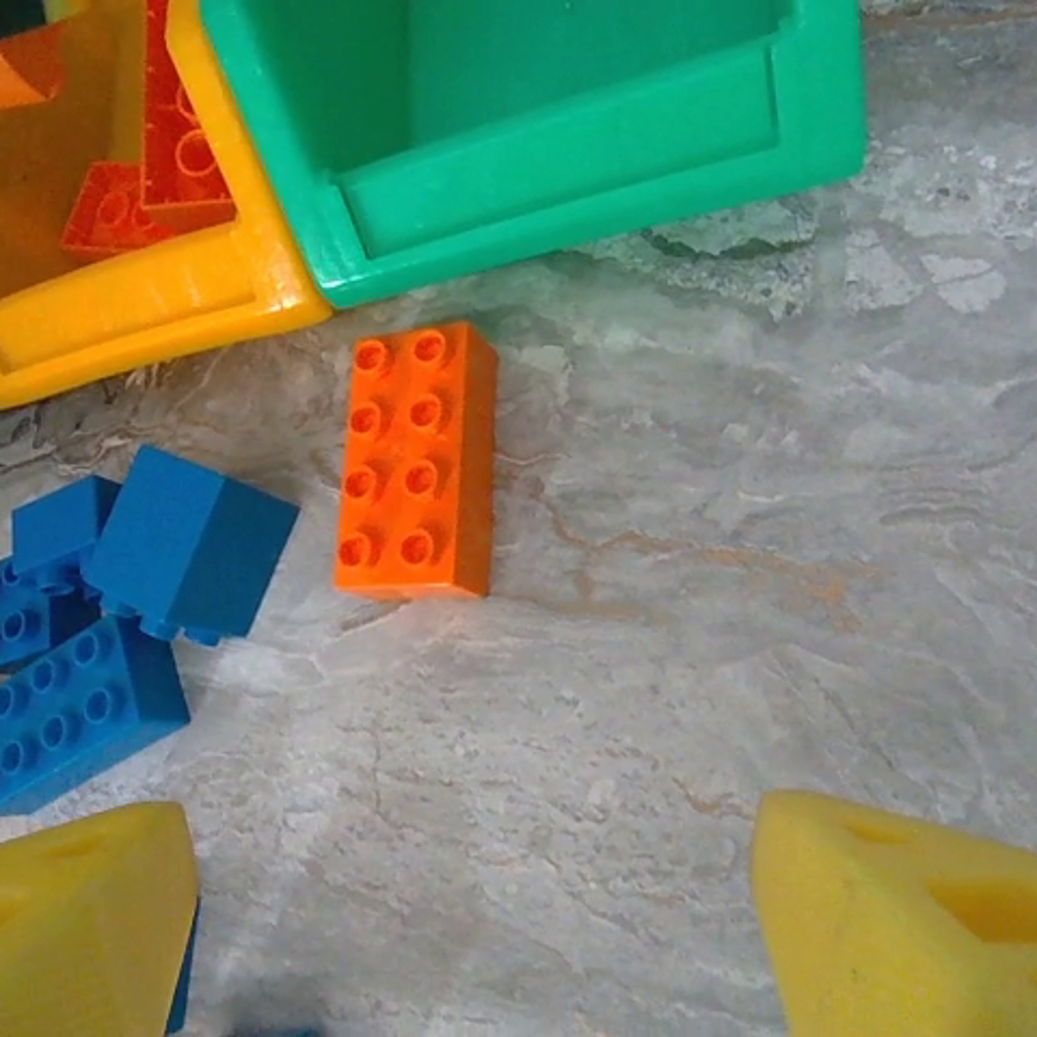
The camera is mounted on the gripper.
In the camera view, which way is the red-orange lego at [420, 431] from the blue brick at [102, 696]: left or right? right
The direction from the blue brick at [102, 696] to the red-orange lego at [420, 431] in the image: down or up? up
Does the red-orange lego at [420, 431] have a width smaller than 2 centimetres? nope
